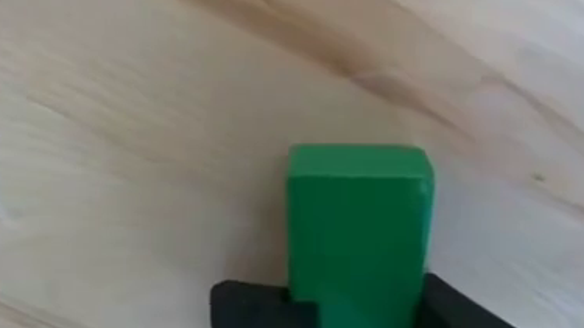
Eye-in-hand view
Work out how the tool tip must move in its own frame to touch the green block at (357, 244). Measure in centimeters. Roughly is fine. left by 1, then up by 2, then back by 2
